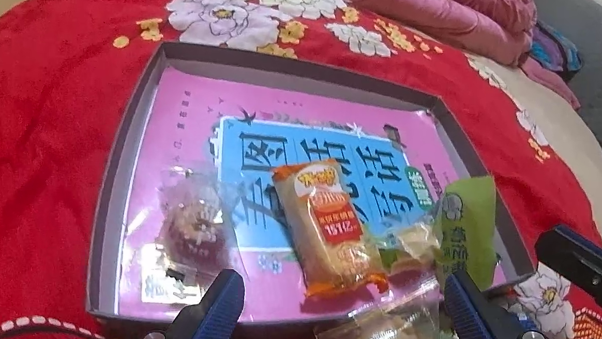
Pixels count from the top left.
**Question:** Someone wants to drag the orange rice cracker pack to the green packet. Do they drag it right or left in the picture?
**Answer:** right

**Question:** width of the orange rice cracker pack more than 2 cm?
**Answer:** yes

